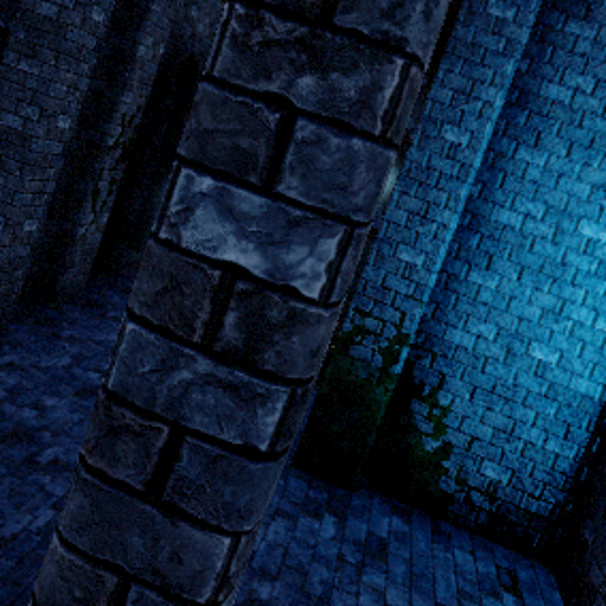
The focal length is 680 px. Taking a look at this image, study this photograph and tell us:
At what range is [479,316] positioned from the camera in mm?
8285

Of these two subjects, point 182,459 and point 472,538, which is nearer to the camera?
point 182,459

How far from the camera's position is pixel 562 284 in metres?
8.07

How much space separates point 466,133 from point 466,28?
1190 mm

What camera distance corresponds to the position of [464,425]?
854cm

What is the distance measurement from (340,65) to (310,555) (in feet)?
20.7

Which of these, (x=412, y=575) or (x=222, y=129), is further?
(x=412, y=575)

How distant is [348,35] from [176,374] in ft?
2.96

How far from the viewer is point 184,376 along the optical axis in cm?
169

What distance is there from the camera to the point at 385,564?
7.44m

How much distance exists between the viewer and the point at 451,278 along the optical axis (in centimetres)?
826

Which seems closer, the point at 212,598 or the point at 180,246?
the point at 180,246

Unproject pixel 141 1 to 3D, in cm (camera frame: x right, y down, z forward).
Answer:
(-246, -461, 984)

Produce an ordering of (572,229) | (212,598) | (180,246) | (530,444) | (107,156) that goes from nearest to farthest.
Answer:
(180,246)
(212,598)
(572,229)
(530,444)
(107,156)

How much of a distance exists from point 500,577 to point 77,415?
505 cm

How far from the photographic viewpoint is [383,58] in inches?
58.7

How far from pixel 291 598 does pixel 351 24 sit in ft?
19.0

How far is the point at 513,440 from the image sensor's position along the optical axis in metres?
8.47

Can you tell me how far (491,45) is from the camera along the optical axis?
24.4 ft

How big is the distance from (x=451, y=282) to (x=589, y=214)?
1771mm

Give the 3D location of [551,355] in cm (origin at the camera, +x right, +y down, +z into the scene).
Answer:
(292, 56, 823)

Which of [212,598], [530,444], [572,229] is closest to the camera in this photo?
[212,598]

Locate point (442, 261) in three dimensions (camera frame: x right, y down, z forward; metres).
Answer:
(1.68, -0.54, 8.23)
